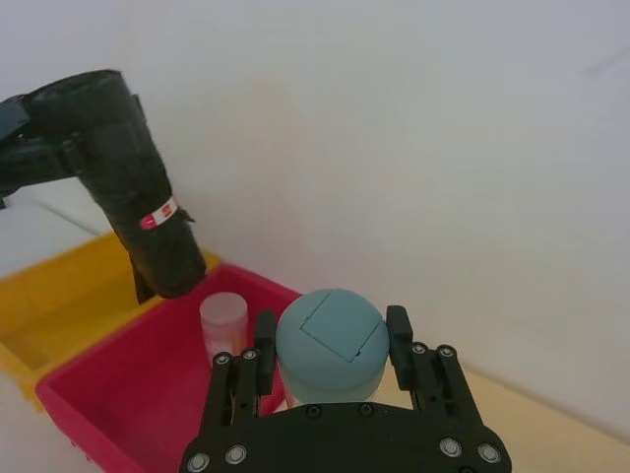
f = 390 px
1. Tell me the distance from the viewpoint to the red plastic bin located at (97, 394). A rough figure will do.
From the viewpoint of this photo, the red plastic bin located at (97, 394) is 38 cm away.
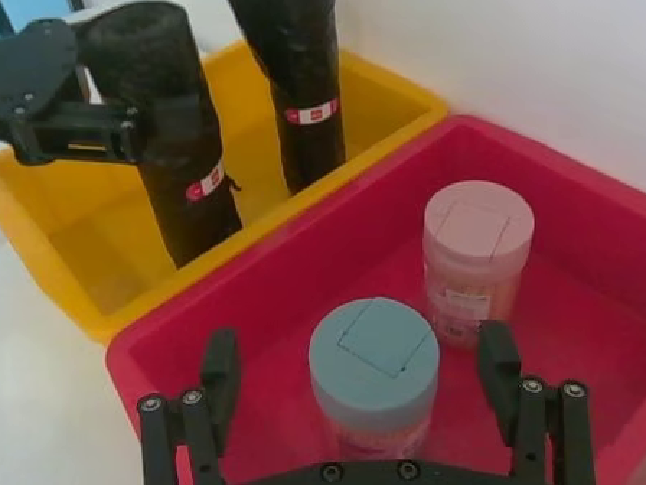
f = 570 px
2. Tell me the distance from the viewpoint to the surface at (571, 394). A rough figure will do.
From the viewpoint of this photo, the surface at (571, 394) is 15 cm away.
